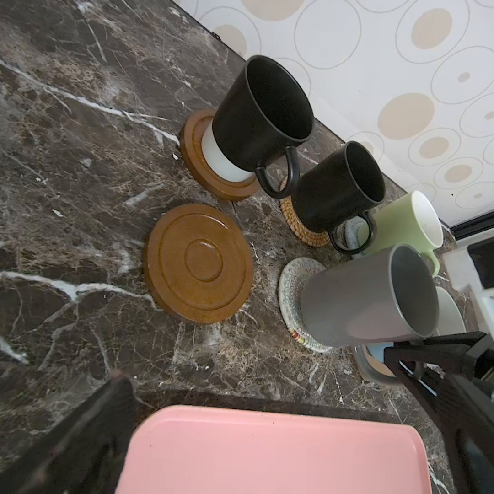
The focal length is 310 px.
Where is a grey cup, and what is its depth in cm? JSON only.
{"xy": [368, 301], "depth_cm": 26.8}
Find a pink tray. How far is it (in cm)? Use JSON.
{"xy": [197, 449], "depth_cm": 23.7}
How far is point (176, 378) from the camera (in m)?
0.249
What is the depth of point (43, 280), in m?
0.215
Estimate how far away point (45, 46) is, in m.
0.275
